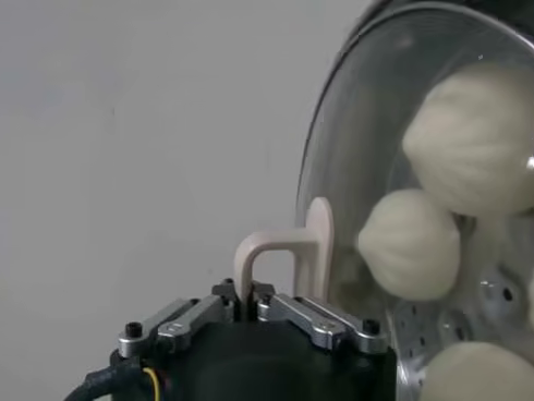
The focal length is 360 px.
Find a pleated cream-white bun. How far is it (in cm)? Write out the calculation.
Pixel: (409, 234)
Opposite edges: (408, 190), (408, 299)
Size in the image = 299 - 190 = 109 px
Real size ~ 7.4 cm
Depth = focal length * real size / size in the image = 360 * 7.4 / 109 = 24.4 cm
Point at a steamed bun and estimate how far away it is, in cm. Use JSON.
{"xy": [476, 372], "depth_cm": 17.6}
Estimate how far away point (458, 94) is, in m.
0.17
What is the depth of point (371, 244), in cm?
24.8
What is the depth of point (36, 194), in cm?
50.8
